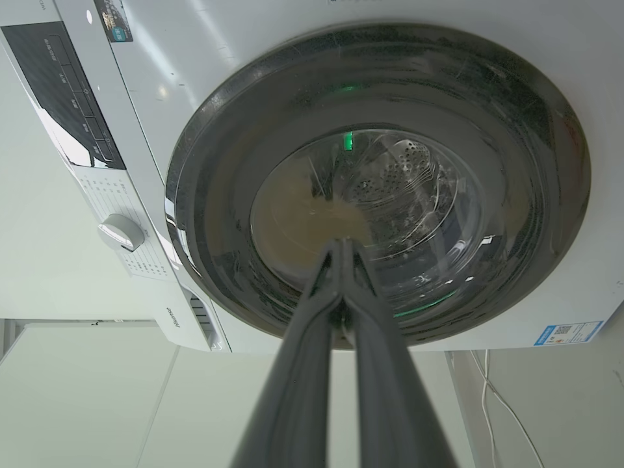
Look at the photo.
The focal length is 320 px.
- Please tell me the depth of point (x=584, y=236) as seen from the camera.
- 16.4 inches
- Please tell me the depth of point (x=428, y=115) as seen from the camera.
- 11.8 inches
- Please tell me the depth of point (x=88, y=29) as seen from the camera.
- 13.3 inches
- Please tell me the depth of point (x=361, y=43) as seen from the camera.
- 10.5 inches
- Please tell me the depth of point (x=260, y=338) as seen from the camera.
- 23.3 inches
